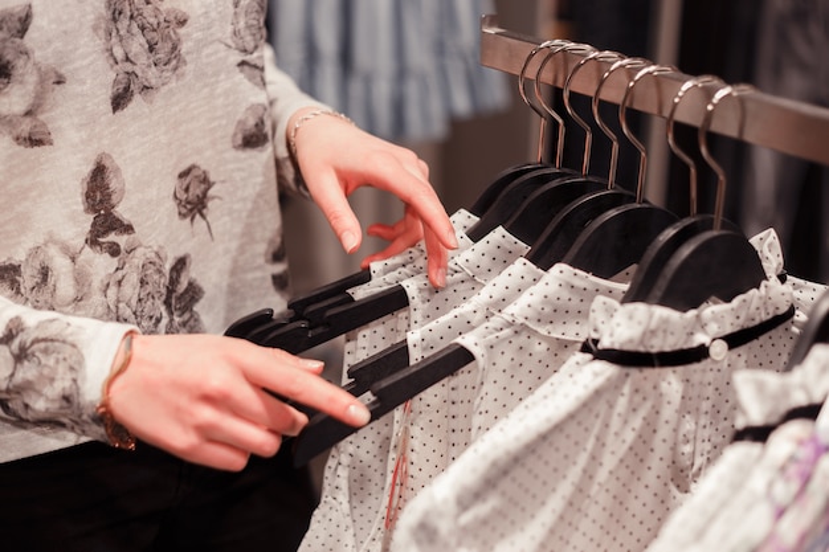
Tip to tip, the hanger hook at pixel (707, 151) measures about 9 centimetres.
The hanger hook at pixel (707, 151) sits 91 centimetres from the camera.
